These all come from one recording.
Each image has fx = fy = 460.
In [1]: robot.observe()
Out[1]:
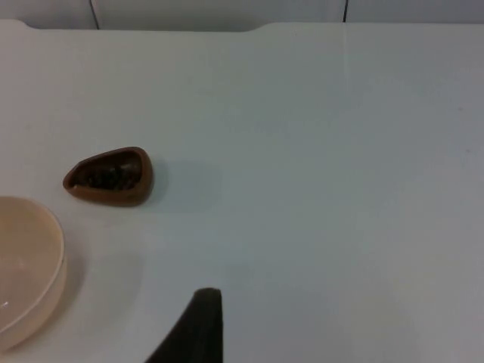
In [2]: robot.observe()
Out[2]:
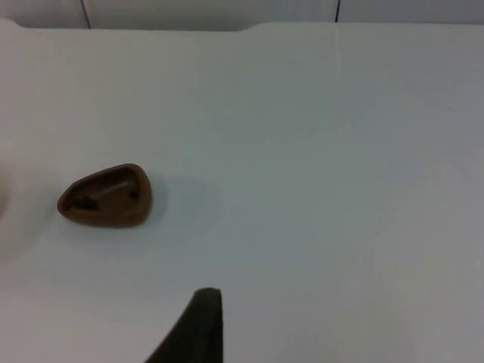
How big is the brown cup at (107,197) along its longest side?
9.3 centimetres

